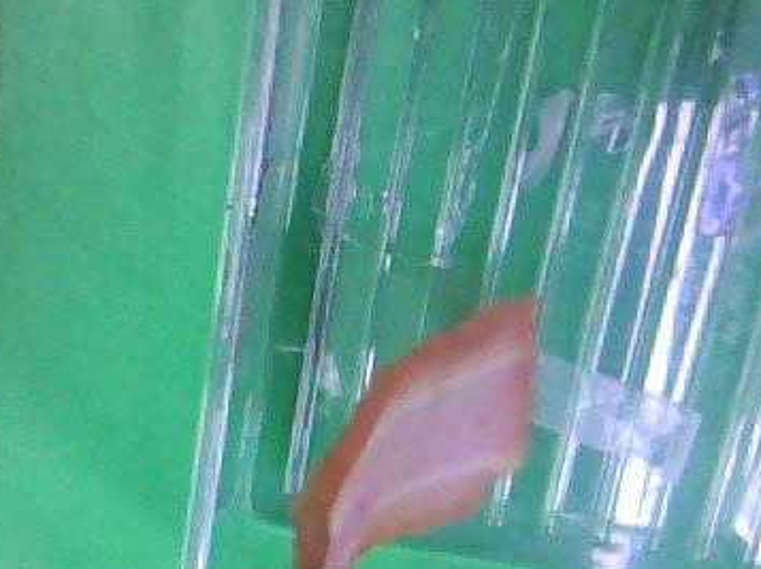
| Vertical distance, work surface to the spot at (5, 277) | 0.0cm |
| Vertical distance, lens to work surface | 21.4cm |
